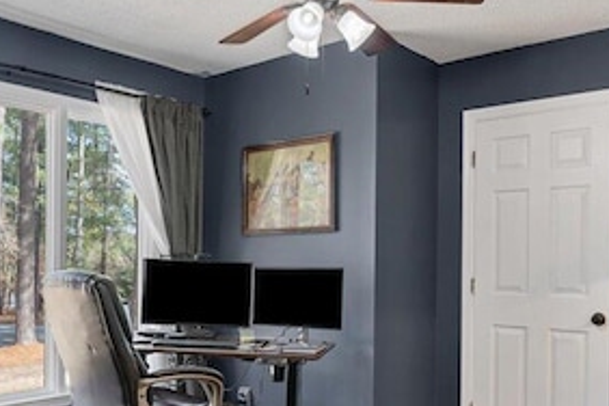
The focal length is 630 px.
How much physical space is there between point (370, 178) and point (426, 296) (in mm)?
898

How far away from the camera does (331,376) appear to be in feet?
12.0

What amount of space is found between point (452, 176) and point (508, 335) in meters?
1.06

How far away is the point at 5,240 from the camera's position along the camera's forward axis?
3.43 meters

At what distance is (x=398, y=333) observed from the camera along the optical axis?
3.69m

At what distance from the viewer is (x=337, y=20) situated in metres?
2.66

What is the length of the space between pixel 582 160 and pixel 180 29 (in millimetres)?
2370

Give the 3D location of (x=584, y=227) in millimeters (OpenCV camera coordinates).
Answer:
(1556, 154, 3532)

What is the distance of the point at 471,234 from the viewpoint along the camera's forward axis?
3.94 meters

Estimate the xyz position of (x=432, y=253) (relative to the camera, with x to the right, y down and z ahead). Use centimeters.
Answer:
(83, 34, 405)

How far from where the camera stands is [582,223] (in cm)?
354

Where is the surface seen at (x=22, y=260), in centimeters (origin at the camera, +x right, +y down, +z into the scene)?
(-160, 33, 349)

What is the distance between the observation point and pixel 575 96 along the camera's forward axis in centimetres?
363

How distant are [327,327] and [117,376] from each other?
4.17 ft

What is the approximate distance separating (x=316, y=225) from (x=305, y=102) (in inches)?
30.7

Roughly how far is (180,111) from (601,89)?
2.55 meters

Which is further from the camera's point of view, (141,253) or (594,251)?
(141,253)

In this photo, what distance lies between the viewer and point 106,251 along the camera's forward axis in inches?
154

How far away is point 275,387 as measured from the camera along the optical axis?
3916 mm

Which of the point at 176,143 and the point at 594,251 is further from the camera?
the point at 176,143
